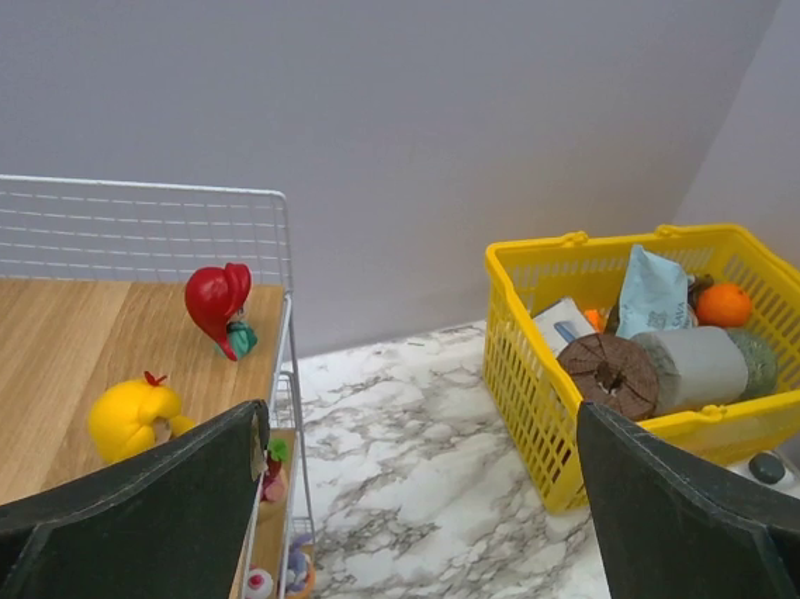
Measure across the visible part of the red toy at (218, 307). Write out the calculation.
Actual size ≈ 2.8 cm
Edge pixels: (186, 302), (241, 312)
Size in the image = √((241 − 186)² + (312 − 302)²) = 56 px
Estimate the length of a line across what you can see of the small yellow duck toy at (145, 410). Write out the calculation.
Actual size ≈ 3.7 cm
Edge pixels: (92, 435), (178, 396)
Size in the image = √((178 − 92)² + (435 − 396)²) = 94 px
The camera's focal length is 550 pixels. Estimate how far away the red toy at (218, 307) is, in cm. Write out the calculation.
Depth = focal length × actual size ÷ size in the image = 550 × 2.8 ÷ 56 = 27.5 cm
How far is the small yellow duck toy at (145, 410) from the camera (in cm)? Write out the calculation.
Depth = focal length × actual size ÷ size in the image = 550 × 3.7 ÷ 94 = 21.6 cm
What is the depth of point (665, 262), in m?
0.744
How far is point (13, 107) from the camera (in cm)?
49.1
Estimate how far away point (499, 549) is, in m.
0.695
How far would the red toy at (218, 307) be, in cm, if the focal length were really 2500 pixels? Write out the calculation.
Depth = focal length × actual size ÷ size in the image = 2500 × 2.8 ÷ 56 = 125.0 cm
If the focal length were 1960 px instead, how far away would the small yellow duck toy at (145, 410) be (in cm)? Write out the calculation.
Depth = focal length × actual size ÷ size in the image = 1960 × 3.7 ÷ 94 = 77.1 cm
